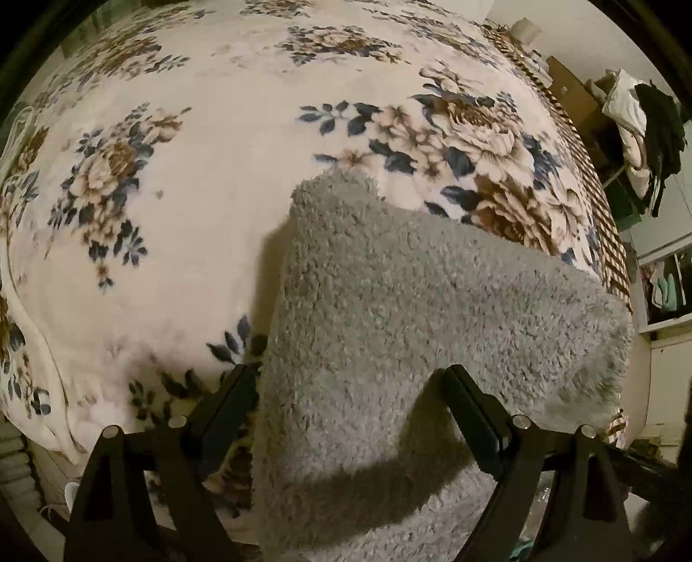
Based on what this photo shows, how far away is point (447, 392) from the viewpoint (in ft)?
0.33

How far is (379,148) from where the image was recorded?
0.22m

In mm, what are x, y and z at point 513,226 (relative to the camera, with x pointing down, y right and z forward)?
(-68, 170, 229)

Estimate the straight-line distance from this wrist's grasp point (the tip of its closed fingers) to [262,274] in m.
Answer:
0.08

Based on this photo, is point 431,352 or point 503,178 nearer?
point 431,352

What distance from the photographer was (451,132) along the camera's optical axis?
24.8cm

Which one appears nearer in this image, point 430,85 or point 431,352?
point 431,352

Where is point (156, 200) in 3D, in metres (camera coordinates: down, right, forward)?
(-0.075, -0.156, 0.165)

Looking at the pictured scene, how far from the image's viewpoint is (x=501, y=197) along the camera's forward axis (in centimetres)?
23.6

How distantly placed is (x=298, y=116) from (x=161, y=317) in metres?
0.21

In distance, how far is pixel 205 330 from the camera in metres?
0.15

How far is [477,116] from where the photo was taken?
0.905ft

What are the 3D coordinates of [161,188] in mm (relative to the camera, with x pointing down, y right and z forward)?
(-86, -155, 168)

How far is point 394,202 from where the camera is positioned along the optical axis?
0.671 ft

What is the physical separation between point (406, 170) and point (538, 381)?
19.7 cm

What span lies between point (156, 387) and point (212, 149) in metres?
0.20

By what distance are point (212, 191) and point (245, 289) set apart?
87 mm

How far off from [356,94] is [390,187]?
136mm

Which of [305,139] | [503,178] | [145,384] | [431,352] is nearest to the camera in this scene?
[431,352]

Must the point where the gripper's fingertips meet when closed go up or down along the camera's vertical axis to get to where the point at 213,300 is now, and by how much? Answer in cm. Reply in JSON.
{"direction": "up", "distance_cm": 2.9}

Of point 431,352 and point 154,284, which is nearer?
point 431,352

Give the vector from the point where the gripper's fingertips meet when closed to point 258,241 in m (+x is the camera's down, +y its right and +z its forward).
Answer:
(-0.070, -0.062, 0.045)

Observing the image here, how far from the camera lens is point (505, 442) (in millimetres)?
61

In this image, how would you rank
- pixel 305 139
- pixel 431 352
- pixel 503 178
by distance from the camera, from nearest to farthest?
pixel 431 352, pixel 305 139, pixel 503 178

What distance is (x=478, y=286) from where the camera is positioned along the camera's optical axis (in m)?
0.12

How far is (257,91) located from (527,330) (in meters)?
0.32

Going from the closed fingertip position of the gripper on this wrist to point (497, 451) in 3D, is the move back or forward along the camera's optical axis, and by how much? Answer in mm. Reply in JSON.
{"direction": "back", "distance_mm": 70}
